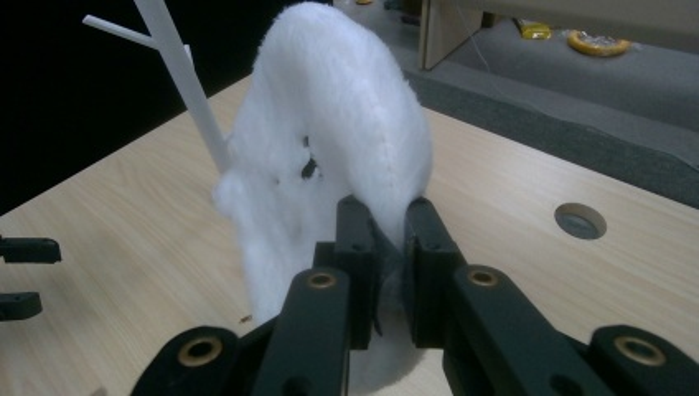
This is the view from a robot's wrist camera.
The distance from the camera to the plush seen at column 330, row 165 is 11.2 centimeters.
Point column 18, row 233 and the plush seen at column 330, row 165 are 49.8 centimeters apart.
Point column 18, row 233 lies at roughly 42.2 centimeters from the camera.
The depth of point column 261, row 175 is 17.5 centimeters.
